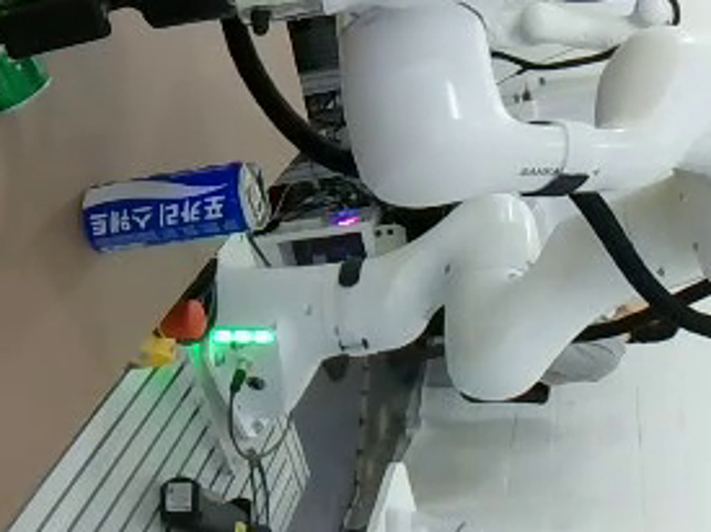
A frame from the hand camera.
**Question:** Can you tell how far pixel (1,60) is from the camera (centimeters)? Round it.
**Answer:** Approx. 56cm

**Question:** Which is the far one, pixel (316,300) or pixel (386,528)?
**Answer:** Pixel (386,528)

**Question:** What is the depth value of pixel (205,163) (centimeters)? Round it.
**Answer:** Approx. 104cm

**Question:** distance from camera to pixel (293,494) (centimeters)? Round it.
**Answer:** Approx. 133cm

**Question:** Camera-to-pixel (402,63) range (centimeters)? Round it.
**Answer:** Approx. 51cm

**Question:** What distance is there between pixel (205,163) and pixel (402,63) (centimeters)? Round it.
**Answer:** Approx. 57cm

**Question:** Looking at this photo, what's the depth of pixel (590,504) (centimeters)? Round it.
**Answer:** Approx. 299cm

